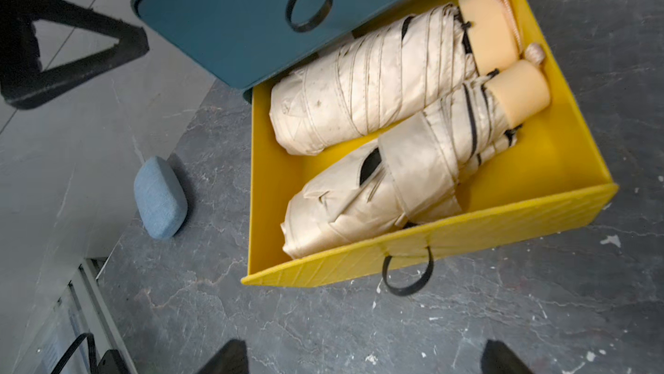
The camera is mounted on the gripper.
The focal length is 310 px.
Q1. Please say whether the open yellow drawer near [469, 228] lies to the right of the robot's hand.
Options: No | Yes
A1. Yes

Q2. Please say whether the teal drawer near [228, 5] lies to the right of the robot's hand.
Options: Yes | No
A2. No

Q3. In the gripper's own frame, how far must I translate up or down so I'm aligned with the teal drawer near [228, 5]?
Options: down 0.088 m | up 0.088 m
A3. up 0.088 m

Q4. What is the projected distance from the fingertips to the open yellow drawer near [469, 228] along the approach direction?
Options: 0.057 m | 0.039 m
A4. 0.057 m

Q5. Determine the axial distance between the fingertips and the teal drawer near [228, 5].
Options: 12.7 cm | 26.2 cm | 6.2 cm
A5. 12.7 cm

